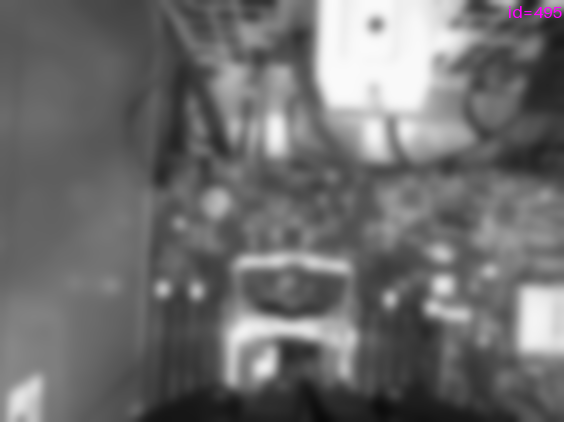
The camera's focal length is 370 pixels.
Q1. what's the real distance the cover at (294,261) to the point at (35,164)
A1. Roughly 145 mm.

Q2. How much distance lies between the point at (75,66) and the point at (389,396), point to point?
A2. Roughly 162 mm.

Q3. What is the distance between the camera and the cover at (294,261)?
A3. Roughly 225 mm.

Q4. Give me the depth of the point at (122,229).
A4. Roughly 198 mm.

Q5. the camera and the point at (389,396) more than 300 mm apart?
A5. No.

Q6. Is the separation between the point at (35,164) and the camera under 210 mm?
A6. Yes.

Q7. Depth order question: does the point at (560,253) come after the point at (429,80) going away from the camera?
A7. Yes.

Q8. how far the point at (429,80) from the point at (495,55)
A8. Roughly 94 mm.

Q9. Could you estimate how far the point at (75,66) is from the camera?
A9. Roughly 145 mm.

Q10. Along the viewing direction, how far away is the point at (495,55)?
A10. Roughly 215 mm.

